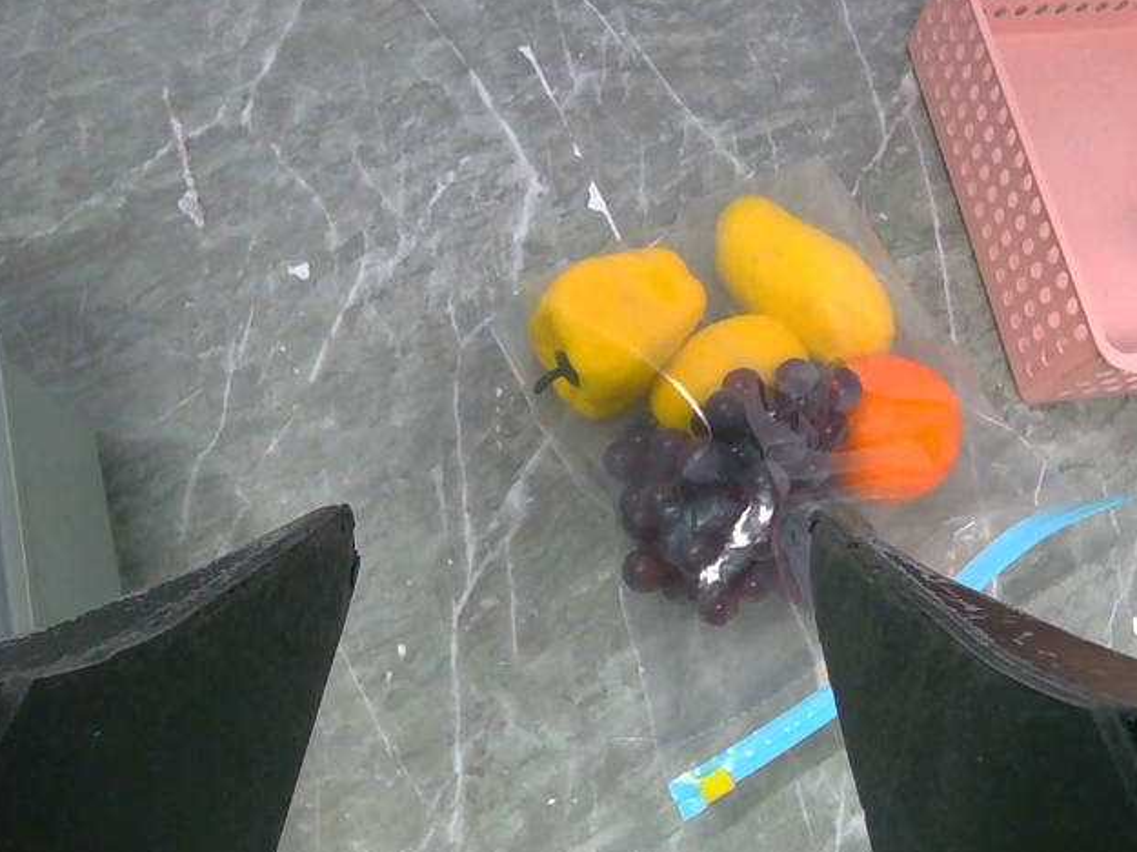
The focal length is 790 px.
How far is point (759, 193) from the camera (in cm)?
48.7
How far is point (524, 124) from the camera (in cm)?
49.2
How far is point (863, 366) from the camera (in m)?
0.386
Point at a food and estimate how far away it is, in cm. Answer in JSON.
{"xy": [621, 308], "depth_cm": 37.9}
